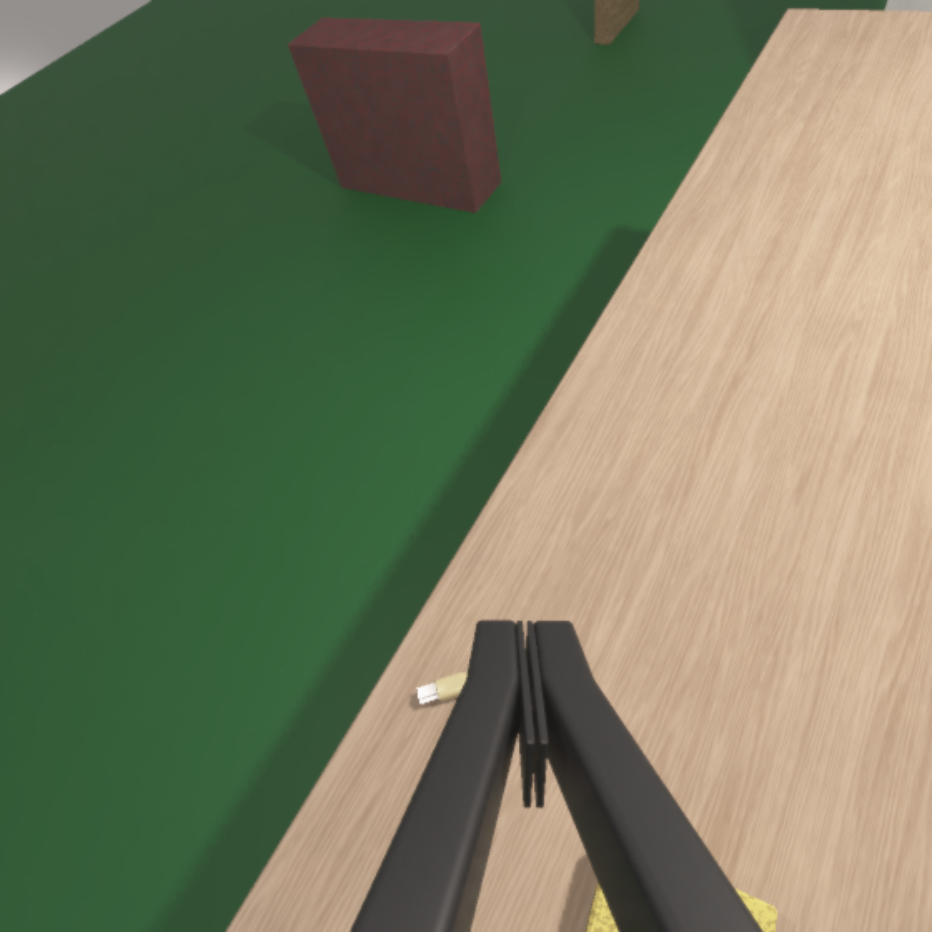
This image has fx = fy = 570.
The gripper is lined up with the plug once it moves 3.7 cm to the left and 23.5 cm down.
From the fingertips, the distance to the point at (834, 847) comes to 35.5 cm.
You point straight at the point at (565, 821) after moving 4.9 cm to the right and 27.7 cm down.
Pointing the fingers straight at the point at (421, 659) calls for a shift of 5.4 cm to the left and 23.4 cm down.
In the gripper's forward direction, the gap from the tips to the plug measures 21.5 cm.
